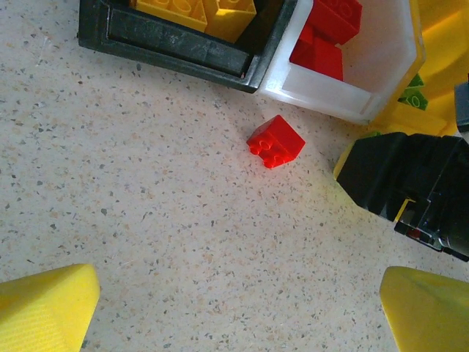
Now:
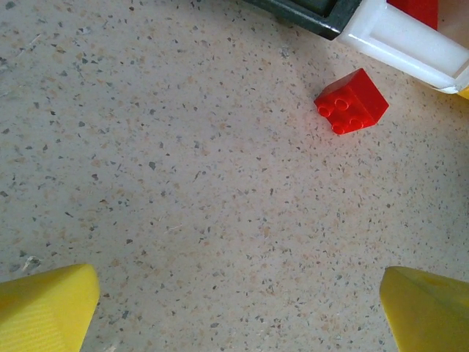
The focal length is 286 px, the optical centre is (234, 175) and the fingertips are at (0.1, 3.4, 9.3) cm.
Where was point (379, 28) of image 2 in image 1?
[289, 83]
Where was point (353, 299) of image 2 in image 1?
[295, 310]
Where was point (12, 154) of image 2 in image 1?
out of view
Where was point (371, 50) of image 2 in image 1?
[285, 99]
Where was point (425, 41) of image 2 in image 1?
[331, 89]
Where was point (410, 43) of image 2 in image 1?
[318, 91]
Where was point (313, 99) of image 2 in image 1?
[245, 140]
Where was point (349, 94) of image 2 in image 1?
[269, 137]
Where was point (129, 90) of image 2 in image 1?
[80, 150]
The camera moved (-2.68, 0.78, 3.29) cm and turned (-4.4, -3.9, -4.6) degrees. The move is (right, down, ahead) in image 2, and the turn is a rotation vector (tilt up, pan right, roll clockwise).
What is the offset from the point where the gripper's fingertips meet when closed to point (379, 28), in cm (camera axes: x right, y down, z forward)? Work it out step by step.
In image 1: (289, 83)
Lens distortion: small
Without the rotation = (289, 83) rotated by (4.4, 3.9, 4.6) degrees = (320, 62)
Parallax in x = 320 - 379 = -59 px
Pixels from centre = 320 - 234 = 86 px
Depth = (focal length * move right - pixels from centre * move ahead) / parallax = (286 * (-2.68) - 86 * 3.29) / (-59) = (-766.48 - 282.94) / (-59) = -1049.42 / (-59) = 17.8 cm
Right of the camera: about 9.2 cm
Down from the camera: about -9.2 cm
From the fingertips = (right, down, depth) - fingertips = (9.2, -9.2, 17.8) - (0.1, 3.4, 9.3) = (9.1, -12.6, 8.5) cm
Would closing now pinch that exact spot? no
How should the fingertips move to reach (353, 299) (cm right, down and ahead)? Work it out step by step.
In image 1: (295, 310)
Lens distortion: small
Without the rotation = (295, 310) rotated by (4.4, 3.9, 4.6) degrees = (303, 291)
Parallax in x = 303 - 353 = -50 px
Pixels from centre = 303 - 234 = 69 px
Depth = (focal length * move right - pixels from centre * move ahead) / parallax = (286 * (-2.68) - 69 * 3.29) / (-50) = (-766.48 - 227.01) / (-50) = -993.49 / (-50) = 19.9 cm
Right of the camera = (x - centre x) * depth / focal length = (353 - 234) * 19.9 / 286 = 8.3 cm
Down from the camera = (y - centre y) * depth / focal length = (299 - 175) * 19.9 / 286 = 8.6 cm
From the fingertips = (right, down, depth) - fingertips = (8.3, 8.6, 19.9) - (0.1, 3.4, 9.3) = (8.2, 5.2, 10.6) cm
Would closing now pinch that exact spot? no
